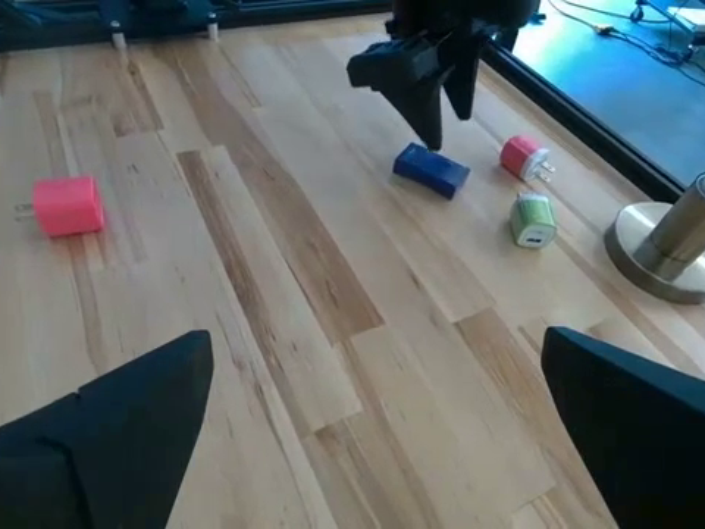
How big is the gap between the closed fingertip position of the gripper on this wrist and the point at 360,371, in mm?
208

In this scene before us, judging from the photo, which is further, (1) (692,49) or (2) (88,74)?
(1) (692,49)

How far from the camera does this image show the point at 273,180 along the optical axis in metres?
0.417

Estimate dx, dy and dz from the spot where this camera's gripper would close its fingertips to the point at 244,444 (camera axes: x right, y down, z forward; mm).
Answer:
(-70, 85, 162)

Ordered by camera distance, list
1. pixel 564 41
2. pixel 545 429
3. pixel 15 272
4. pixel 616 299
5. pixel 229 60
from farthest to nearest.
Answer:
pixel 564 41
pixel 229 60
pixel 616 299
pixel 15 272
pixel 545 429

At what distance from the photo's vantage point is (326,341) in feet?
1.054

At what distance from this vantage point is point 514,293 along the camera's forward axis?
36.9 centimetres

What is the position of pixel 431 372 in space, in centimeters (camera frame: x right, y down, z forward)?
(5.2, 7.1, 31.7)

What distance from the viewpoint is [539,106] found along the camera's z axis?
55.9 centimetres

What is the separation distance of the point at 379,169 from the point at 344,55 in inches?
8.45

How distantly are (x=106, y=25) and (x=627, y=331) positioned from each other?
1.940ft

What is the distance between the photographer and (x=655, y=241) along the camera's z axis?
1.301 feet

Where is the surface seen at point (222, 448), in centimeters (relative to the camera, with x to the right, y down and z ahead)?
(-7.4, 10.4, 26.8)

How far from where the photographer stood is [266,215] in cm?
38.9

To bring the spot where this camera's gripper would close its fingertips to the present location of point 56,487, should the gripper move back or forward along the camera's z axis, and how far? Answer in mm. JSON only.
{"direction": "back", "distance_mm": 54}

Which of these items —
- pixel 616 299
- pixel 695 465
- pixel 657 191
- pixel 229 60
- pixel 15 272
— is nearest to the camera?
pixel 695 465

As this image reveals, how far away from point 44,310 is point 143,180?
0.137 meters

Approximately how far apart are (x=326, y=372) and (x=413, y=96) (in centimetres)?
21.6

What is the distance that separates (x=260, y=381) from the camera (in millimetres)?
297

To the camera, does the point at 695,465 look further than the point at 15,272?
No

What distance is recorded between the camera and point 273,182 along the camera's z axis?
16.31 inches

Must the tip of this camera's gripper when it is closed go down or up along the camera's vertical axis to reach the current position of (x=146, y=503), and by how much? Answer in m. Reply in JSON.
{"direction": "down", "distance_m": 0.021}

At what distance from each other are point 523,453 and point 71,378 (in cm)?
27.7

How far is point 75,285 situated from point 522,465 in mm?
313

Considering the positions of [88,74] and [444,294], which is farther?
[88,74]

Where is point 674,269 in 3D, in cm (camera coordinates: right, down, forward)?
(26.1, 0.4, 38.6)

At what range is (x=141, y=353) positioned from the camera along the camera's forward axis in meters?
0.298
